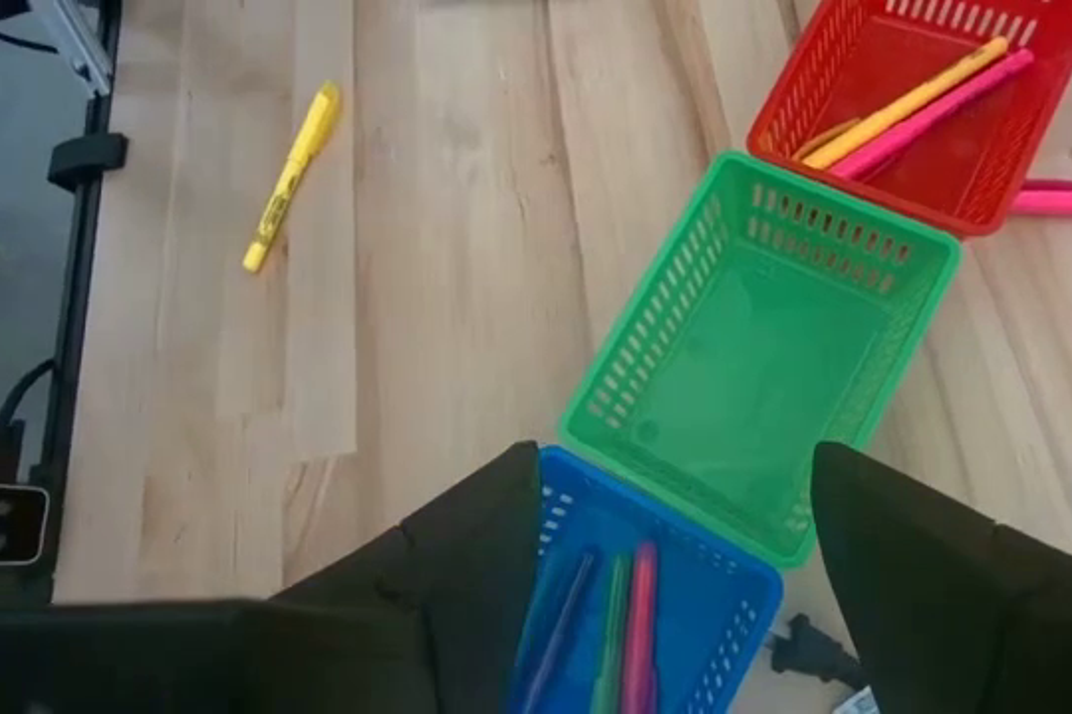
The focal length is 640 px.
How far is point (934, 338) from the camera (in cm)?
30.9
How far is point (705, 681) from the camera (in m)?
0.274
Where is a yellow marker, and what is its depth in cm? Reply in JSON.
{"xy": [292, 175], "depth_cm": 41.0}
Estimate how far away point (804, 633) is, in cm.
27.4
